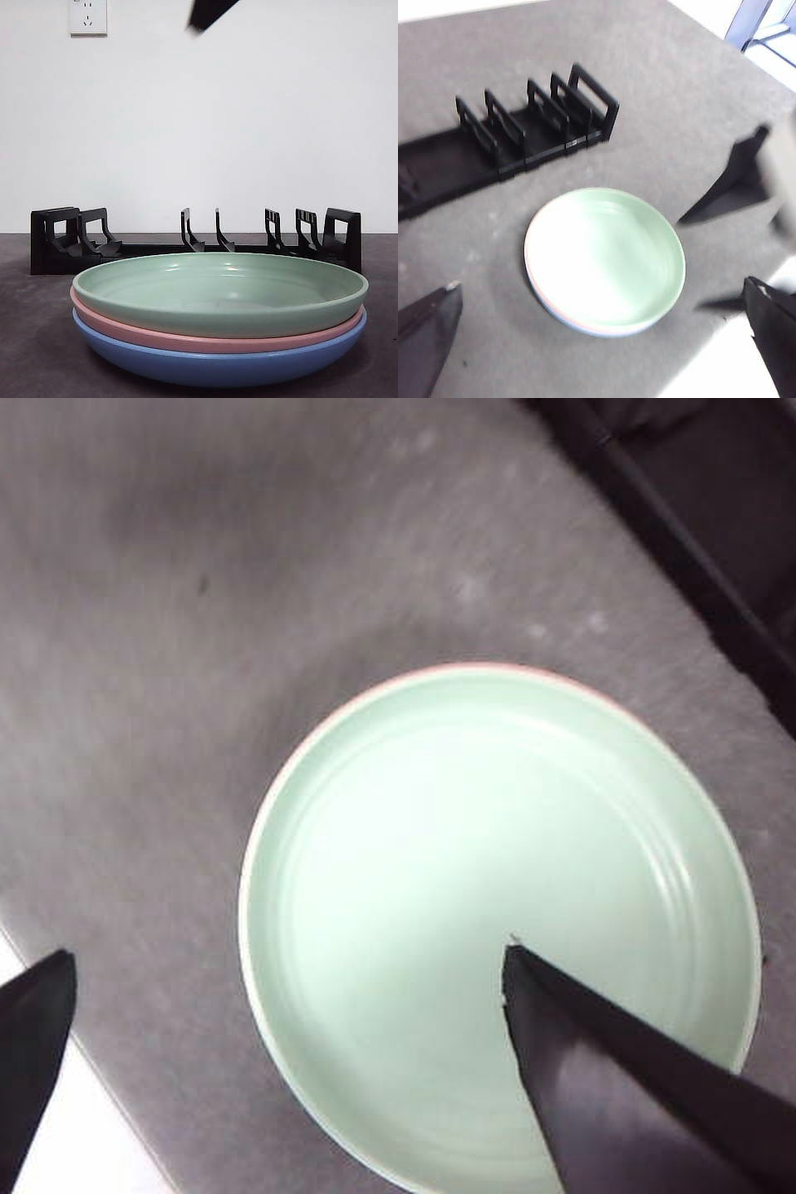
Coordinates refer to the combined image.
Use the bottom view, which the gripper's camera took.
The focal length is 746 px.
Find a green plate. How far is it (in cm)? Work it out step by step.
Location: (494, 894)
Endpoints: (278, 1069), (696, 781)
Span in the image = √((696 - 278)² + (1069 - 781)²) = 508 px
Actual span ≈ 20.2 cm
Depth = focal length × actual span / span in the image = 746 × 20.2 / 508 = 29.7 cm
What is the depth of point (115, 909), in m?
0.31
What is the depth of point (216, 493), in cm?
35.8
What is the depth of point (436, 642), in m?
0.35
